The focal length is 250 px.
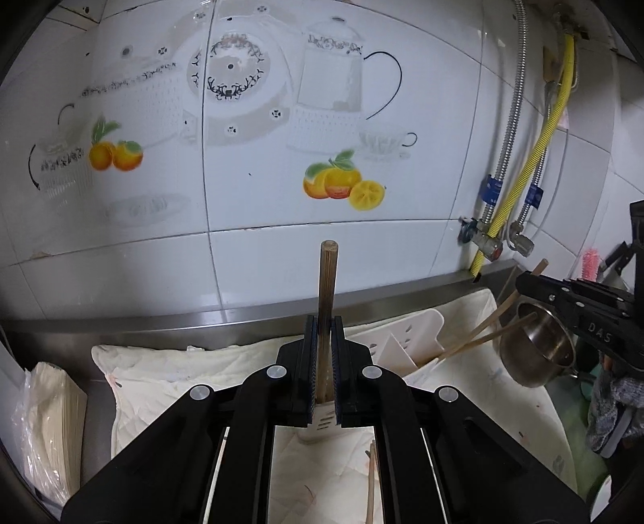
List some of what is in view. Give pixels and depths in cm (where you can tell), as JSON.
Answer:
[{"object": "upright brown wooden chopstick", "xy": [327, 290]}, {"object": "cream cloth", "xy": [162, 375], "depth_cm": 25.2}]

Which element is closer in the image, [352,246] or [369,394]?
[369,394]

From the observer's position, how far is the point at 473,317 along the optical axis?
17.74 inches

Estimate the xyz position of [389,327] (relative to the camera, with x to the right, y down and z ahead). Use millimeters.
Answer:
(73, 76, 268)

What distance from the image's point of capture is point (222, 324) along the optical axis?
0.277 metres

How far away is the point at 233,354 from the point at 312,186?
219mm

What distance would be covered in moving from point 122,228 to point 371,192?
0.919 ft

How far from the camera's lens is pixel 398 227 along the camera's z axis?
319 mm

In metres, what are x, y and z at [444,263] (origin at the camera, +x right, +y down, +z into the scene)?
(0.209, 0.004, 0.400)

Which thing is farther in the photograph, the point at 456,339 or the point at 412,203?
the point at 456,339

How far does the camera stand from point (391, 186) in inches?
11.01

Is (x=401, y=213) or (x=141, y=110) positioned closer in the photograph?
(x=141, y=110)

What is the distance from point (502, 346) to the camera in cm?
38.5

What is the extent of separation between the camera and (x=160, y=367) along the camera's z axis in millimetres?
243

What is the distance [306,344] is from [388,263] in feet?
0.903

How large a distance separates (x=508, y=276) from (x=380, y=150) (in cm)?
49.4

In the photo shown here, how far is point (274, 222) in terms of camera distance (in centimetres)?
25.7

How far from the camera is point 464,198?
33.0 cm
